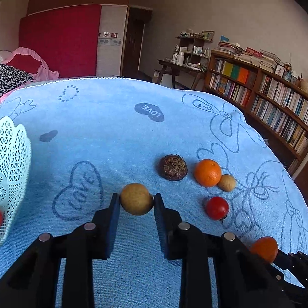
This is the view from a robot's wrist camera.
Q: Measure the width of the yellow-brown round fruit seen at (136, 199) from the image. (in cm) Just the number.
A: 2.5
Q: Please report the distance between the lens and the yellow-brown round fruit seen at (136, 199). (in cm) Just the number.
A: 11.0
